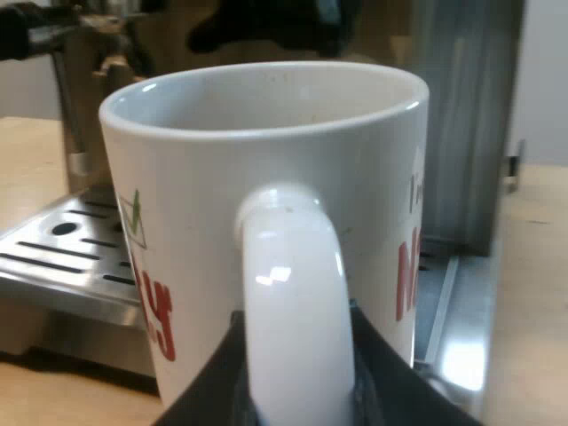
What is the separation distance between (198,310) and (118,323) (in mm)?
170

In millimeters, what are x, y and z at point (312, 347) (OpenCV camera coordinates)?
(3, 19, 82)

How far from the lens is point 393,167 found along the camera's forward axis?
13.3cm

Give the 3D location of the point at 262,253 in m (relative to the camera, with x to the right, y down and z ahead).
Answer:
(-0.005, 0.005, 0.092)

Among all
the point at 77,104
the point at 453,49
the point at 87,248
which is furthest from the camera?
the point at 77,104

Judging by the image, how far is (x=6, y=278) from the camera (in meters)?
0.32

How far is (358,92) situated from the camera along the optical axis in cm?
17.1

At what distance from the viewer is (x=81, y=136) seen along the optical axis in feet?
1.29

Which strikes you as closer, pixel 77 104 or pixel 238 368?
pixel 238 368

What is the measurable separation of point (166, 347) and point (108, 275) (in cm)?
18.5

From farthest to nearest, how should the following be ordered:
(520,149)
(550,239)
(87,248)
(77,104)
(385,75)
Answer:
(520,149), (550,239), (77,104), (87,248), (385,75)

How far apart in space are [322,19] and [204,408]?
22.7cm

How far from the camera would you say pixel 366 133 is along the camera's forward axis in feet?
0.40

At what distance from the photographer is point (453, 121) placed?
304 millimetres

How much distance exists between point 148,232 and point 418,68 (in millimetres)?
208

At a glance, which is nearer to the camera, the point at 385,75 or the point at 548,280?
the point at 385,75

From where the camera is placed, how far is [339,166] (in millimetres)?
121

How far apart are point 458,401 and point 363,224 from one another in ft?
0.45

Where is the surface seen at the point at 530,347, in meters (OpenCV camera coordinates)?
(0.145, 0.076, 0.333)

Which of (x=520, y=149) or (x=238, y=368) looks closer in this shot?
(x=238, y=368)

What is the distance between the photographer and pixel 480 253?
32.8cm

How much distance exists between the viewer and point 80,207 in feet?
1.31

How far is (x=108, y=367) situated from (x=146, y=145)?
248 mm
